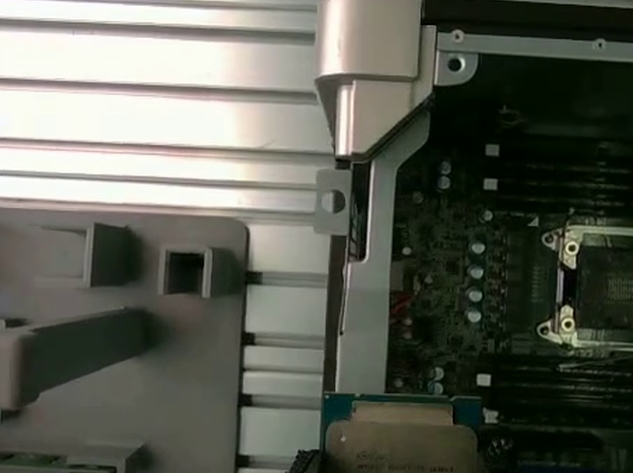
Prompt: Of pixel [362, 219] and pixel [34, 106], which has the smaller depth?
Response: pixel [362, 219]

Prompt: Relative to the camera, is pixel [270, 190] nearer than pixel [383, 267]? (Y/N)
Response: N

Prompt: Are the camera and the empty cpu socket at [616, 288] less than 20 centimeters apart? (Y/N)
Response: N

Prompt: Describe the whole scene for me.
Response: The view looks down on a ribbed, shiny metal surface with a grey plate on the left and a dark circuit board on the right. The plate has raised grey holders, and the board has a socket in a metal frame. A processor chip is at the bottom edge of the view, near the middle.

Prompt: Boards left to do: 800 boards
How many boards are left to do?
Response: 800 boards

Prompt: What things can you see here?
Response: A CPU, a circuit board with a socket, a grey plate with raised holders, a ribbed metal surface and a silver metal frame.

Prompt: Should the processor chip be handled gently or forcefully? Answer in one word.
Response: Gently

Prompt: Depth-wise, how much farther is pixel [588, 458] than pixel [460, 20] in cm? Number only.
Response: 12.9

